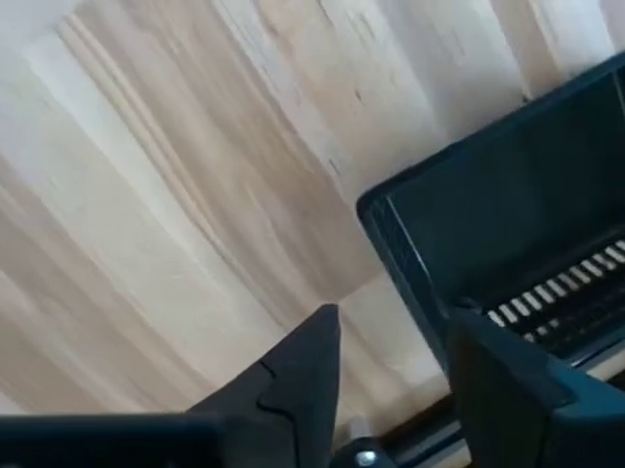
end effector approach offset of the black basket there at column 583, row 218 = 0.134 metres
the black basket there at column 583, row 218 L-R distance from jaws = 0.113 metres to the right
